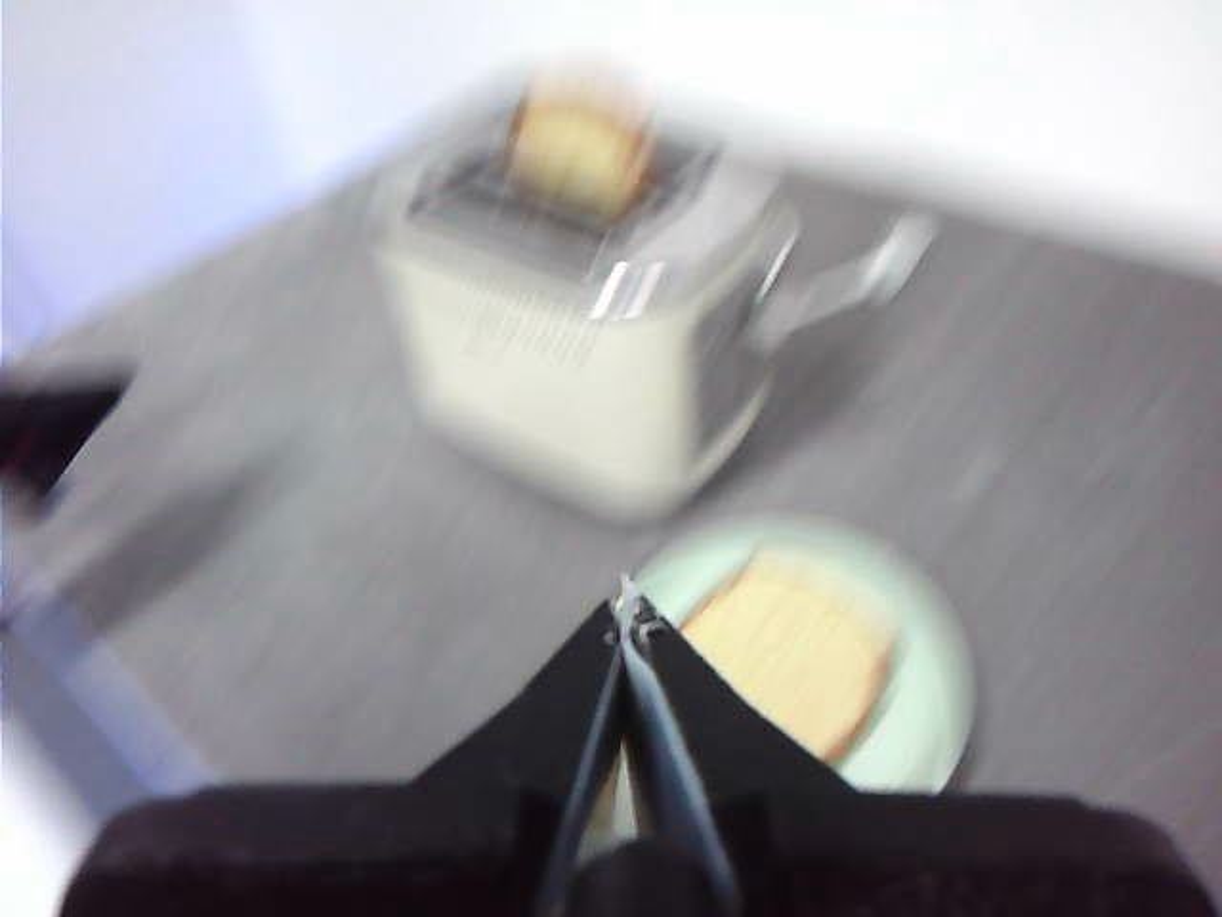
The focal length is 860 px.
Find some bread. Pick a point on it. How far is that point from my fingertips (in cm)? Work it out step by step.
Where the fingertips would meet: at (625, 621), depth ~ 13.4 cm
Bread: at (787, 635), depth ~ 48.2 cm
Ahead = object depth - fingertip depth = 48.2 - 13.4 = 34.8 cm
Right of the fingertips ~ 9.0 cm
Down from the fingertips ~ 7.5 cm
Straight-line distance = sqrt(ahead**2 + right**2 + down**2) = sqrt(34.8**2 + 9.0**2 + 7.5**2) = 36.7 cm
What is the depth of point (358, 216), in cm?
90.9
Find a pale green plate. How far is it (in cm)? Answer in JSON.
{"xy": [909, 746], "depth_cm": 44.9}
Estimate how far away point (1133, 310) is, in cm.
69.1
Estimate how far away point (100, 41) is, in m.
1.138
